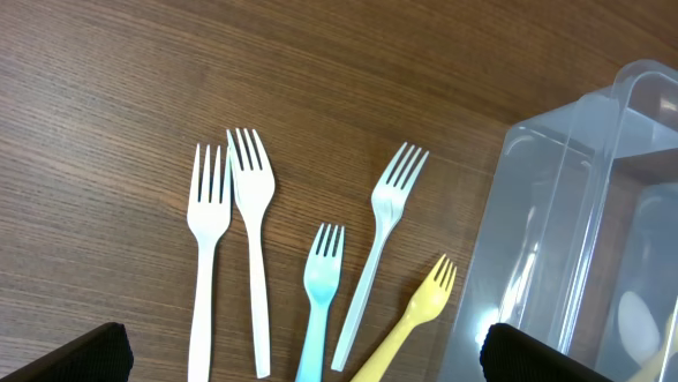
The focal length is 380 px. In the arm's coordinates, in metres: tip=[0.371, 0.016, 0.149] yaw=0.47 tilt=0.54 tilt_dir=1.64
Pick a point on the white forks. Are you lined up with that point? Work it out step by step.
White forks: at (208, 266)
Going straight down, the gripper lands at: (254, 268)
Error right in the picture ~ -0.030 m
Error up in the picture ~ 0.002 m
Picture right, in the arm's axes = (cos(yaw), sin(yaw)) = (cos(0.47), sin(0.47)) = (0.892, 0.453)
Picture up, in the arm's axes = (-sin(yaw), cos(yaw)) = (-0.453, 0.892)
Move = error right * picture right + error up * picture up = -0.030 * (0.892, 0.453) + 0.002 * (-0.453, 0.892) = (-0.028, -0.012) m
Target = tip + move = (0.371, 0.016) + (-0.028, -0.012) = (0.343, 0.004) m
Length of the move = sqrt((-0.028)**2 + (-0.012)**2) = 0.030 m
Lined up (within 0.02 m)? 0.030 >= 0.02, so no
